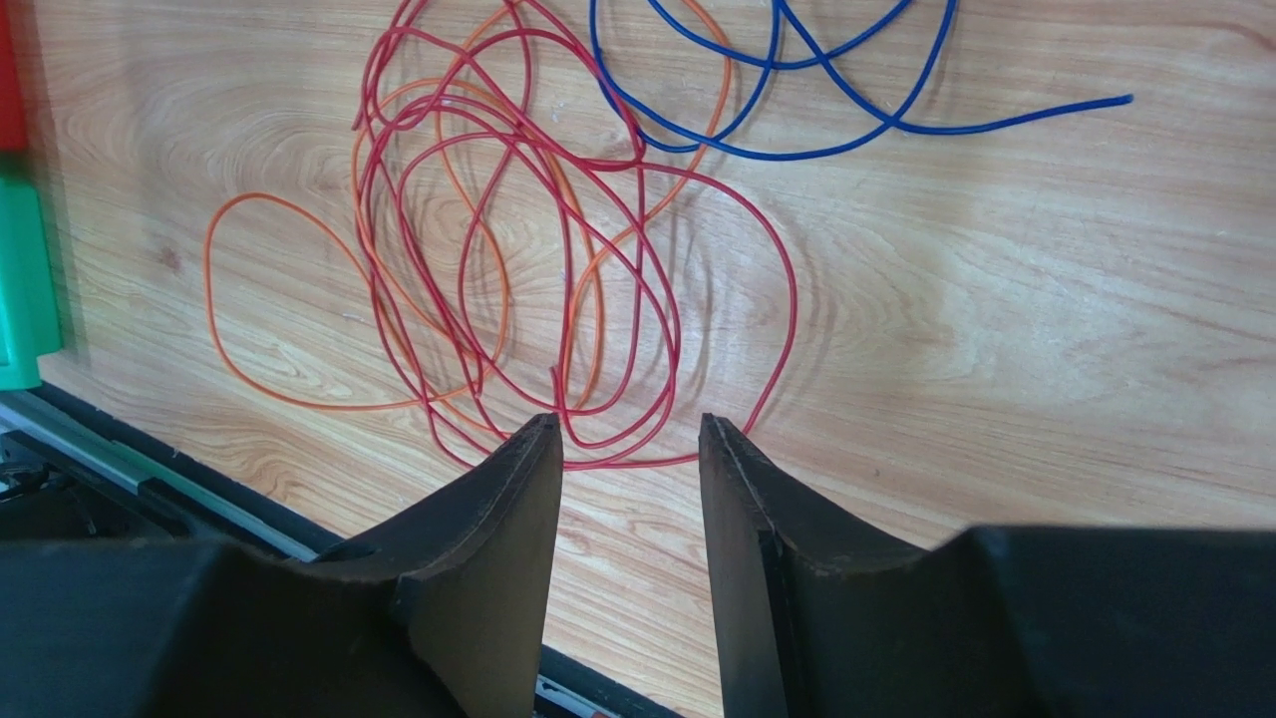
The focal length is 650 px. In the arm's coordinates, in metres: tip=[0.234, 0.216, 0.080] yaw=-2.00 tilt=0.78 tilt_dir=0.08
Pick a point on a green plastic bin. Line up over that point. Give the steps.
Green plastic bin: pixel (42, 340)
Going straight down, the gripper lands at: (720, 367)
Offset right in the picture ≈ -0.425 m
Offset up in the picture ≈ -0.024 m (as if seen from straight overhead; perspective puts the point's pixel above the landing spot)
Picture right, in the arm's axes = (cos(yaw), sin(yaw)) = (cos(-2.00), sin(-2.00)) = (-0.416, -0.909)
Picture up, in the arm's axes = (-sin(yaw), cos(yaw)) = (0.909, -0.416)
Move = offset right × picture right + offset up × picture up = -0.425 × (-0.416, -0.909) + (-0.024) × (0.909, -0.416) = (0.155, 0.396) m
New position = tip + move = (0.234, 0.216) + (0.155, 0.396) = (0.389, 0.612) m
Length of the move = √(0.155² + 0.396²) = 0.425 m
Lined up already (within 0.02 m)? 0.425 ≥ 0.02, so no
